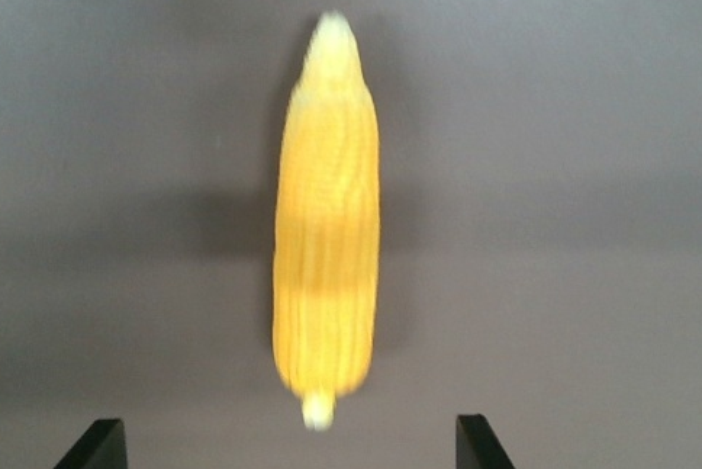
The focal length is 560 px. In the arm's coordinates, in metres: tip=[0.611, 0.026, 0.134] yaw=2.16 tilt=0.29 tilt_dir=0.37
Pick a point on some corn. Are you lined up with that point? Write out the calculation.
Corn: at (327, 246)
Where the gripper would land: (317, 267)
Offset right in the image: about 0.004 m
Offset up in the image: about 0.010 m
Image right, in the arm's axes = (cos(yaw), sin(yaw)) = (cos(2.16), sin(2.16)) = (-0.556, 0.831)
Image up, in the arm's axes = (-sin(yaw), cos(yaw)) = (-0.831, -0.556)
Move = offset right * image right + offset up * image up = 0.004 * (-0.556, 0.831) + 0.010 * (-0.831, -0.556) = (-0.011, -0.002) m
New position = tip + move = (0.611, 0.026) + (-0.011, -0.002) = (0.600, 0.024) m
Length of the move = sqrt((-0.011)^2 + (-0.002)^2) = 0.011 m
Lined up (within 0.02 m)? 0.011 < 0.02, so yes
